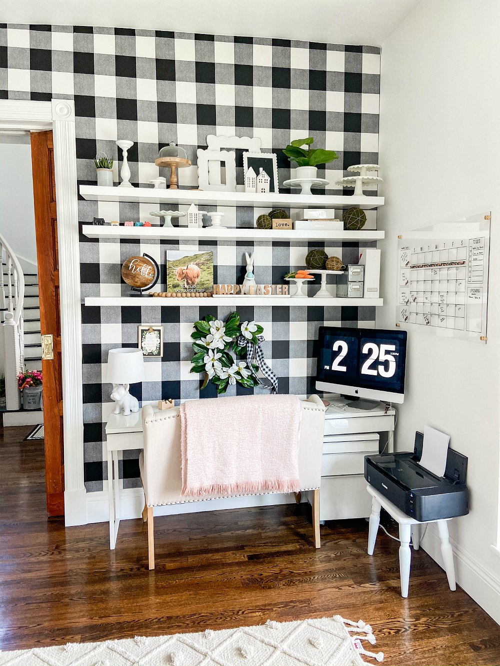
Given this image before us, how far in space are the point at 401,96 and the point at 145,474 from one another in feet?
8.10

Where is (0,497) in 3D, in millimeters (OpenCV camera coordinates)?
(-1656, 1094, 3240)

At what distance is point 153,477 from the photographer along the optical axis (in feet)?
7.50

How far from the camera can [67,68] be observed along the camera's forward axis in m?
2.69

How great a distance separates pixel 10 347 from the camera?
4.93 meters

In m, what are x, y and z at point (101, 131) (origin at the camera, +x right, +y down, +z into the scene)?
(-0.84, -1.14, 2.75)

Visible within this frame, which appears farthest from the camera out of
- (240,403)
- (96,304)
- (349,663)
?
(96,304)

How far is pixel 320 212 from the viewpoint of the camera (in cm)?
285

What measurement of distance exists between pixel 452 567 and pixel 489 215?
1545 mm

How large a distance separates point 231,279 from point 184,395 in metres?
0.76

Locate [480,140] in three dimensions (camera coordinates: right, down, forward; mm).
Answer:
(978, -818, 2070)

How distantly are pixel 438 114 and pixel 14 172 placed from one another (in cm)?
521

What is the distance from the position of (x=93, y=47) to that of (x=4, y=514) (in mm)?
2779

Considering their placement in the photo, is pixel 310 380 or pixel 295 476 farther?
pixel 310 380

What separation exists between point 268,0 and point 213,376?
201 centimetres

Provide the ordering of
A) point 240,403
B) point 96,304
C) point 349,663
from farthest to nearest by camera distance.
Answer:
point 96,304 → point 240,403 → point 349,663

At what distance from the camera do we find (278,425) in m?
2.29

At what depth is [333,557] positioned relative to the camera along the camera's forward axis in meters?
2.48

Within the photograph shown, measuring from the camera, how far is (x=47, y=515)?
2975mm

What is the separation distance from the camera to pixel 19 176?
233 inches

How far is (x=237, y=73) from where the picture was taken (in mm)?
2865

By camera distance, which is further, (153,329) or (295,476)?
(153,329)

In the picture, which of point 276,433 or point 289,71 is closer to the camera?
point 276,433
